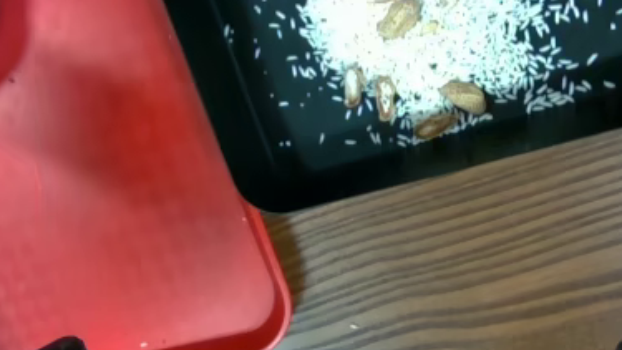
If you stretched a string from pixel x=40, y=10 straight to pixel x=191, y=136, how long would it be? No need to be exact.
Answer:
0.12 m.
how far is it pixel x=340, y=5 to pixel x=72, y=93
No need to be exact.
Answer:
0.18 m.
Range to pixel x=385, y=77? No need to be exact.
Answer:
0.30 m.
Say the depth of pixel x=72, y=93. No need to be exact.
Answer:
0.35 m.
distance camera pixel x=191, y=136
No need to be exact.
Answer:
0.34 m.
